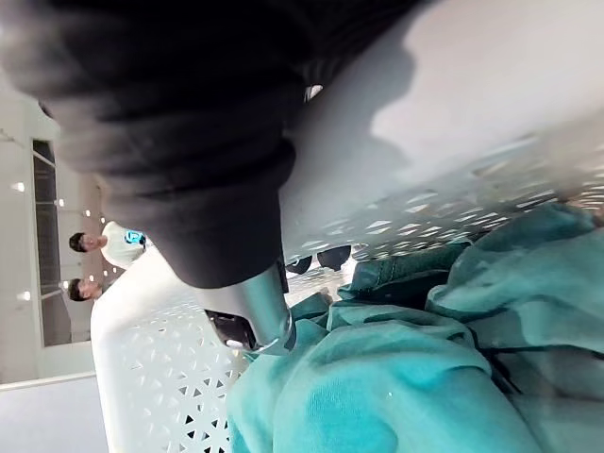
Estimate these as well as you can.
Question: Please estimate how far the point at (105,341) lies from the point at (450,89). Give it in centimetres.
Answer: Estimated: 22.2 centimetres.

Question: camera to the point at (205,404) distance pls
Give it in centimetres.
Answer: Somewhere near 21.0 centimetres.

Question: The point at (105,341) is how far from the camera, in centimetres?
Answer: It's 18.3 centimetres away.

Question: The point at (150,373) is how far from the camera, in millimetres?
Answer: Estimated at 193 millimetres.

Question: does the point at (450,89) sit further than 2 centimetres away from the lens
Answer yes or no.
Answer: yes

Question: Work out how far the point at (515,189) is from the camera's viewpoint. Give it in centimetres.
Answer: It's roughly 8.2 centimetres from the lens.

